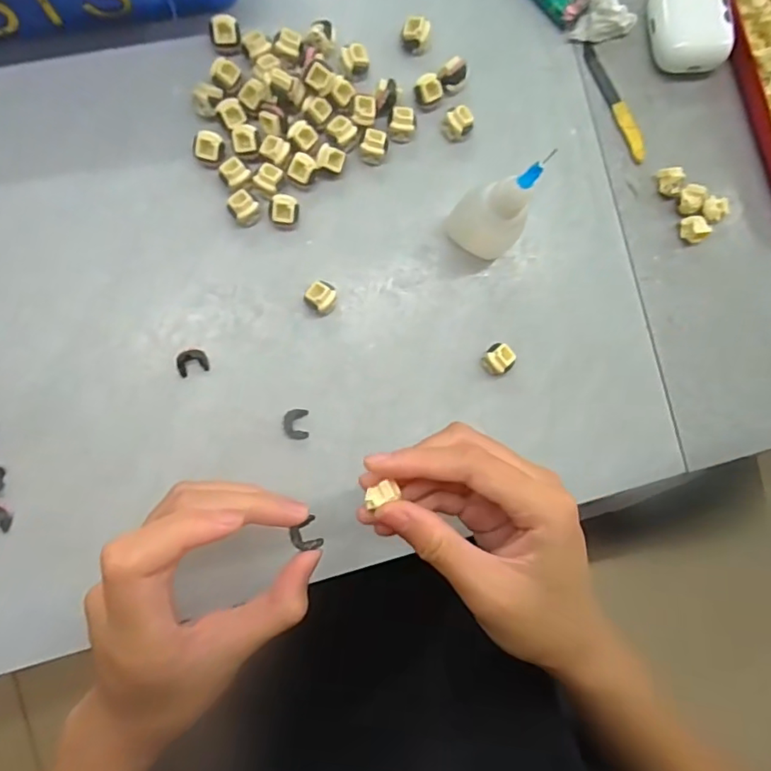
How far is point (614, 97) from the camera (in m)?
0.325
